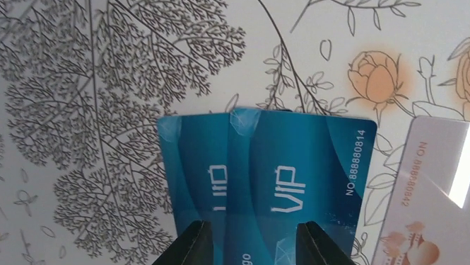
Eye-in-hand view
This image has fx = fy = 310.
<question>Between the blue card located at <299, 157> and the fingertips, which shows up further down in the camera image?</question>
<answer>The fingertips.</answer>
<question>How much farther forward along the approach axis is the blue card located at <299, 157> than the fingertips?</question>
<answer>About 3 cm.</answer>
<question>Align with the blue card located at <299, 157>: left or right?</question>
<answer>Right.</answer>
